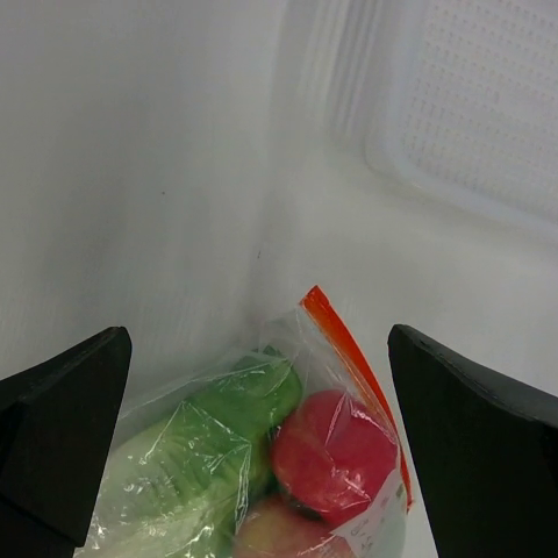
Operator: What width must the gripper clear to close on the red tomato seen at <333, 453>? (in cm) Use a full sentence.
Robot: A grasp on the red tomato seen at <333, 453> requires a jaw opening of about 6.5 centimeters.
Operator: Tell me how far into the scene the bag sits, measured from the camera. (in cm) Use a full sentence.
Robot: The depth of the bag is 27.8 centimeters.
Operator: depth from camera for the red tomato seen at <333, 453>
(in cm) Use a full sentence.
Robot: Looking through the camera, the red tomato seen at <333, 453> is about 25.7 centimeters away.
